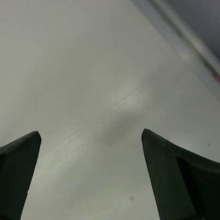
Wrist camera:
Question: Question for the scene: gripper goes 4 inches ahead in its facing direction — is the raised rail seen at (197, 50) still beyond it? (Y/N)
Answer: Y.

Question: In image terms, is the raised rail seen at (197, 50) left of the end effector? (Y/N)
Answer: N.

